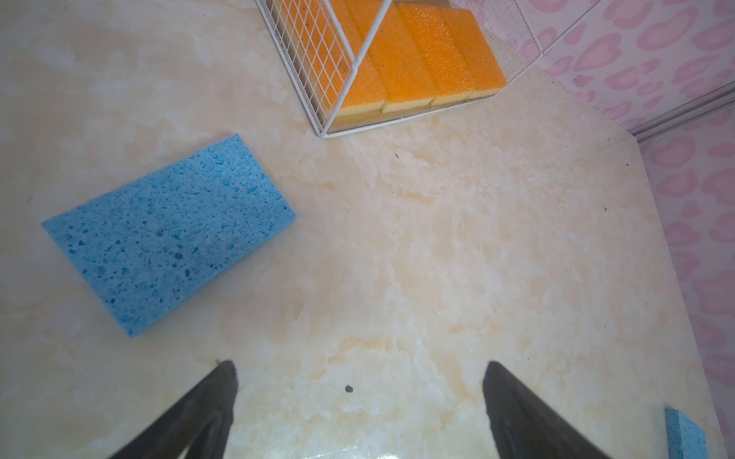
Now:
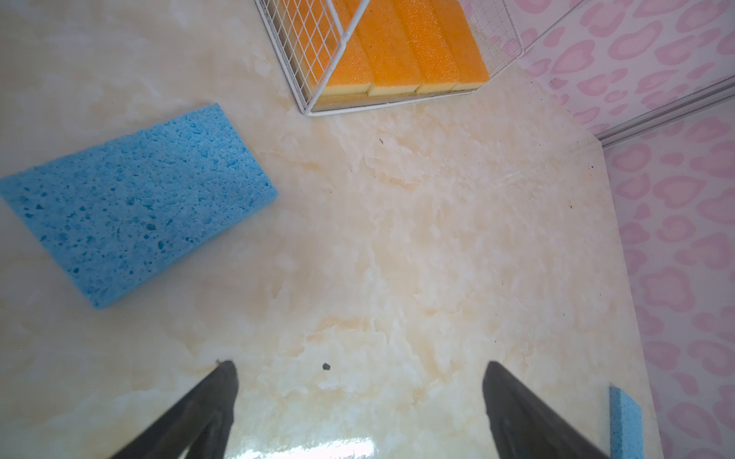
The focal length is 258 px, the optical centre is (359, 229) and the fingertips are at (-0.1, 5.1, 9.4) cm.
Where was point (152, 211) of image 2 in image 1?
[180, 240]
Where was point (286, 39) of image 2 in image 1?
[301, 67]
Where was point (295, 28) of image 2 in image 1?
[309, 56]
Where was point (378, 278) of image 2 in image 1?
[399, 295]
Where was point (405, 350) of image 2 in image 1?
[430, 370]
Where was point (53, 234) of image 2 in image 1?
[93, 268]
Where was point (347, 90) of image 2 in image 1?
[361, 110]
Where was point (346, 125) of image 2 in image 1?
[361, 143]
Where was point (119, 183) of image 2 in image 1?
[150, 216]
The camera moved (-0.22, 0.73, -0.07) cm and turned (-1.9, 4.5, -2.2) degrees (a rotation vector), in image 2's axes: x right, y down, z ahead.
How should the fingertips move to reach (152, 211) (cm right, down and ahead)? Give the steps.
In image 1: (180, 240)
Lens distortion: small, but non-square pixels can throw off triangulation
Depth by eye ≈ 15.7 cm
Right of the camera = (x - centre x) × depth / focal length = (152 - 359) × 15.7 / 258 = -12.6 cm
Down from the camera = (y - centre y) × depth / focal length = (211 - 229) × 15.7 / 258 = -1.1 cm
From the fingertips = (right, down, depth) - fingertips = (-12.6, -1.1, 15.7) - (-0.1, 5.1, 9.4) = (-12.5, -6.2, 6.3) cm
Between the fingers? no
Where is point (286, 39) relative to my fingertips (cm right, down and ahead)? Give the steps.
In image 1: (301, 67)
Lens distortion: small, but non-square pixels can throw off triangulation
Depth by eye ≈ 22.6 cm
Right of the camera ≈ -6.3 cm
Down from the camera ≈ -15.6 cm
From the fingertips = (right, down, depth) - fingertips = (-6.3, -15.6, 22.6) - (-0.1, 5.1, 9.4) = (-6.2, -20.7, 13.2) cm
Between the fingers? no
